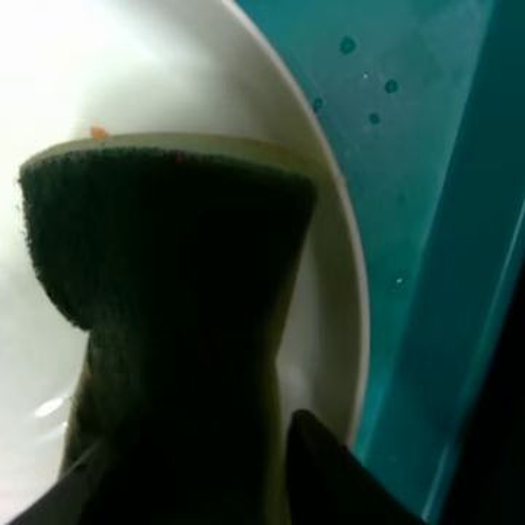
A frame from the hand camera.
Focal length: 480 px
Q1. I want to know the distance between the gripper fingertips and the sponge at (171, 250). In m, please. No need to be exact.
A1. It measures 0.04 meters.

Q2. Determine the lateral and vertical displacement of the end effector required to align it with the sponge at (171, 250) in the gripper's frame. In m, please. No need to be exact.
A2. It's 0.01 meters left and 0.04 meters up in the gripper's frame.

